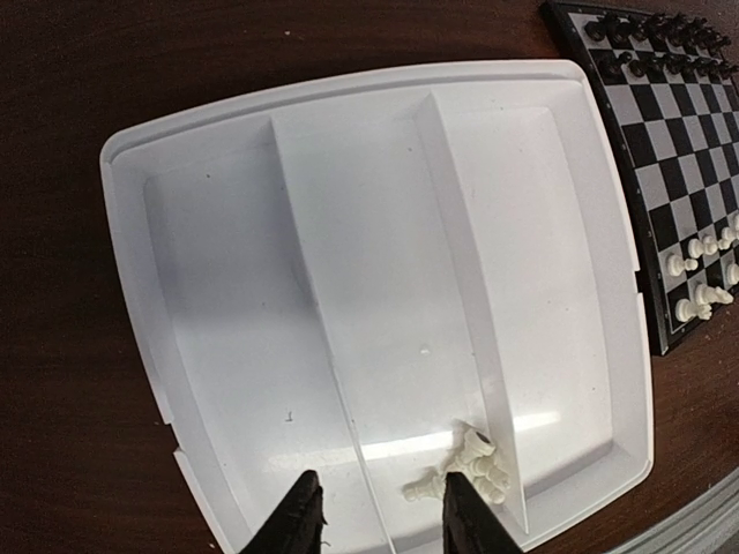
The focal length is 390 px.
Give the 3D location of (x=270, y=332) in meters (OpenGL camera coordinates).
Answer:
(-0.056, -0.023, -0.194)

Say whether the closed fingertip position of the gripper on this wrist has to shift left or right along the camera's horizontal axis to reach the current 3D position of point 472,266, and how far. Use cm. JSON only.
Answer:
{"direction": "right", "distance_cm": 4.6}

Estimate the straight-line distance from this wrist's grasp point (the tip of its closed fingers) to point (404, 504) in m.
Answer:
0.14

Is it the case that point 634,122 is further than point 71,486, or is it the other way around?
point 634,122

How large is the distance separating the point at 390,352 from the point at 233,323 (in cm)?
8.4

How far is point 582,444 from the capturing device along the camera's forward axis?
236 millimetres

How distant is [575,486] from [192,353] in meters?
0.26

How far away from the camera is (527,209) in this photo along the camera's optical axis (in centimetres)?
22.3

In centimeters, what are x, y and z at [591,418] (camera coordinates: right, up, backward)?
(15.0, -9.2, -23.7)

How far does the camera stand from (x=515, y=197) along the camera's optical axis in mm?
221

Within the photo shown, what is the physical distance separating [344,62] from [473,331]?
17.3cm

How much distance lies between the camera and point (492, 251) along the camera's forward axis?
21.9cm

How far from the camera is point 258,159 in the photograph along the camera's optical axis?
19.1cm

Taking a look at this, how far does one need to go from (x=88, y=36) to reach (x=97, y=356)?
8.10 inches

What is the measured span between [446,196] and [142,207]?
6.30 inches

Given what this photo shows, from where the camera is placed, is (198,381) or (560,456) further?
(560,456)

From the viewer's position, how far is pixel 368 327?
0.20m

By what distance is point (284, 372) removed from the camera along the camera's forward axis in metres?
0.20

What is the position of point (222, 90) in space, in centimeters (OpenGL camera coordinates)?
(-9.0, 11.2, -18.9)

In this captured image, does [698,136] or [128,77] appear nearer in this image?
[128,77]

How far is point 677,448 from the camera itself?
0.27 metres

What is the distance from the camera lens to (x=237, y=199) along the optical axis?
0.620 feet

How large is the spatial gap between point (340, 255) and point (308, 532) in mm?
145

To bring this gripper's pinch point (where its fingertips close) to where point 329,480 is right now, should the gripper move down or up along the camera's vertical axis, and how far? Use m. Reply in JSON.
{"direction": "down", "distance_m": 0.056}

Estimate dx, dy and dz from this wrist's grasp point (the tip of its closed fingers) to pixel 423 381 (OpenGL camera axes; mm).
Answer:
(23, 1, -118)
